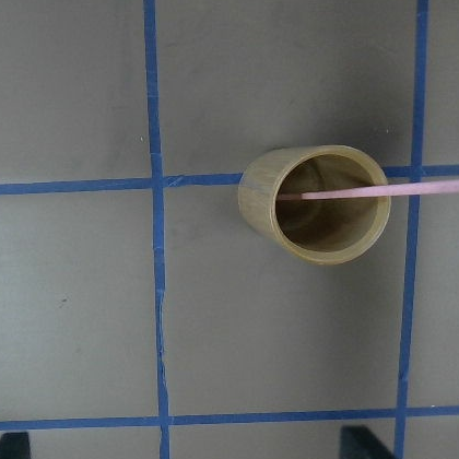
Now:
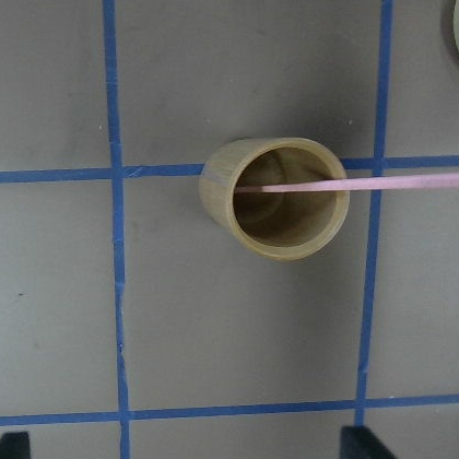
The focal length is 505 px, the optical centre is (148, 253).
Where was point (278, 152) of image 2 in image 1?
[317, 160]
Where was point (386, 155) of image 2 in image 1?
[423, 163]
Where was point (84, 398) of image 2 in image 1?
[125, 402]
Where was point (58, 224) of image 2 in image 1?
[101, 232]
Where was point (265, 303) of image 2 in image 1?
[303, 309]
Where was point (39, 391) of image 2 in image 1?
[81, 395]
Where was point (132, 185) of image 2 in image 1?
[173, 194]
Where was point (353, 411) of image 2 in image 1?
[394, 420]
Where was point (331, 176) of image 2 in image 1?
[372, 182]
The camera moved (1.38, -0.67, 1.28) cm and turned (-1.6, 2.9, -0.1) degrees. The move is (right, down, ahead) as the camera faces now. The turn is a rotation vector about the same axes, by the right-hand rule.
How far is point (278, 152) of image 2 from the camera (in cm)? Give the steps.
Match in image 1: (317, 160)
Lens distortion: small
Corrected for the turn = (317, 160) rotated by (1.6, -2.9, 0.1) degrees = (290, 147)
Parallax in x = 290 - 278 = 12 px
Pixels from centre = 290 - 148 = 142 px
Depth = (focal length * move right - pixels from centre * move ahead) / parallax = (505 * 1.38 - 142 * 1.28) / 12 = (696.9 - 181.76) / 12 = 515.14 / 12 = 42.9 cm
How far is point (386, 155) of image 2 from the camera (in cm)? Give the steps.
Match in image 1: (423, 163)
Lens distortion: small
Corrected for the turn = (423, 163) rotated by (1.6, -2.9, 0.1) degrees = (392, 151)
Parallax in x = 392 - 386 = 6 px, too small to triangulate
Estimated depth: about 46.2 cm
